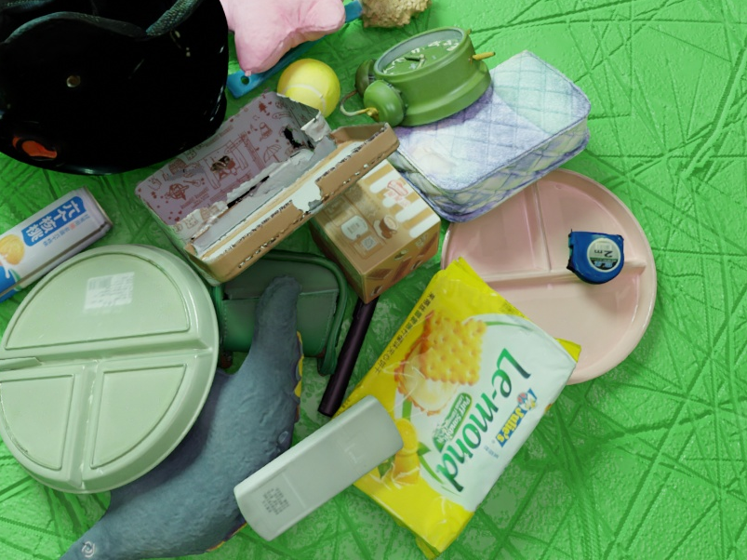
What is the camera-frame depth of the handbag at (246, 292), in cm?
82.6
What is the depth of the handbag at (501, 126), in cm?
87.5
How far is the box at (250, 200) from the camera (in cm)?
74.8
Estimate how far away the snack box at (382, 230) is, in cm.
83.6
